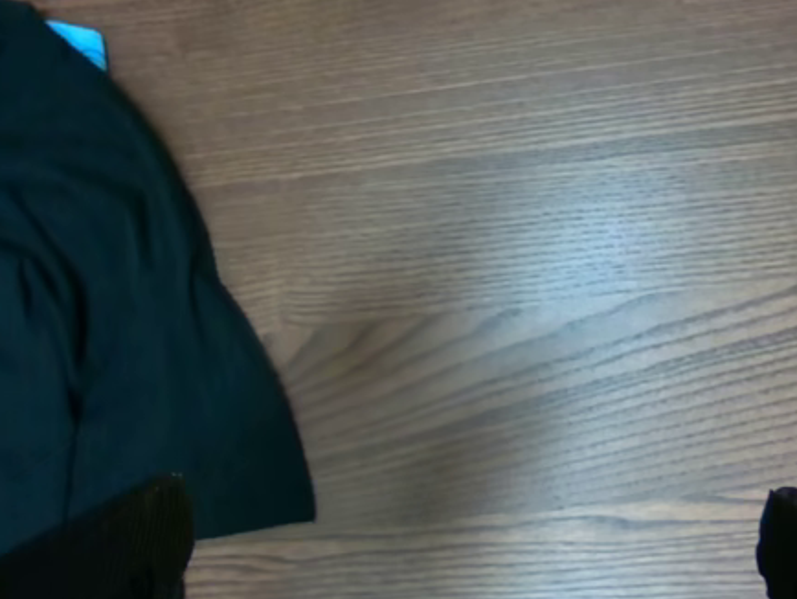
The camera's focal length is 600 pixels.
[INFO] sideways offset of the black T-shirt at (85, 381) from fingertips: Left by 223 millimeters.
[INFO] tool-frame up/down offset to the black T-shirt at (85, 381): Down by 117 millimeters.
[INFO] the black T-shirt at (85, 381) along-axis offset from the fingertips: 207 millimeters.
